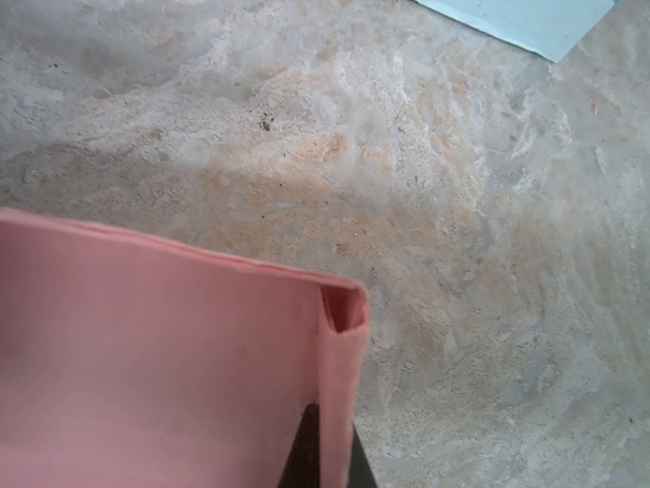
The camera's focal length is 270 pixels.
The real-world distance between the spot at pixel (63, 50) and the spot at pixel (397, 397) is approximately 0.26 m.
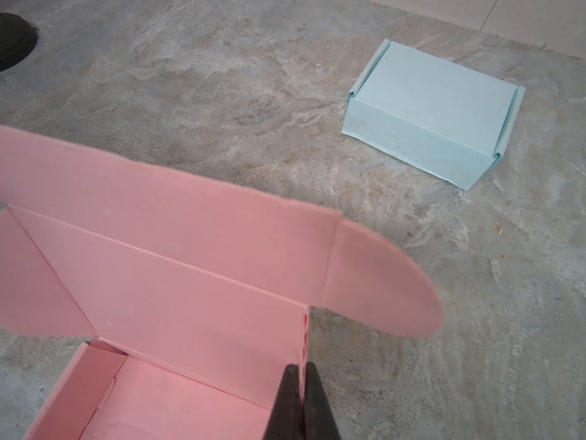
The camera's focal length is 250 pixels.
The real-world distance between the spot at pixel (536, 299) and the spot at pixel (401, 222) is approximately 0.13 m.
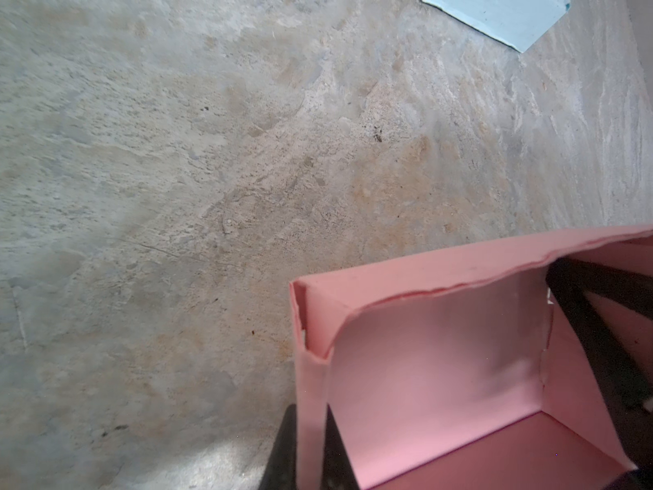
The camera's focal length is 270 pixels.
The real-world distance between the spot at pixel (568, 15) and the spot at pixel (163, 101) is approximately 0.52 m.
